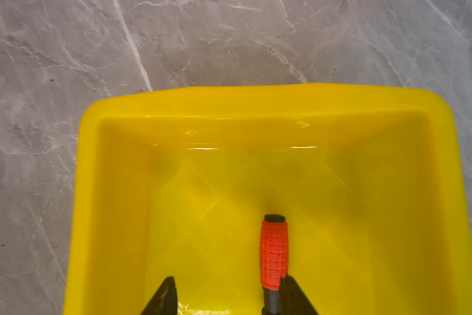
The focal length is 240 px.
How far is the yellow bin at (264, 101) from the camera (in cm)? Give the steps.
Actual size ≈ 18.0 cm
Edge pixels: (72, 228), (470, 228)
Apparent size = 470 − 72 = 398 px
Depth = focal length × actual size / apparent size = 240 × 18.0 / 398 = 10.9 cm
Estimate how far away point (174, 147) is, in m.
0.187
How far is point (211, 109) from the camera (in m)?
0.120
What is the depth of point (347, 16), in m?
0.203
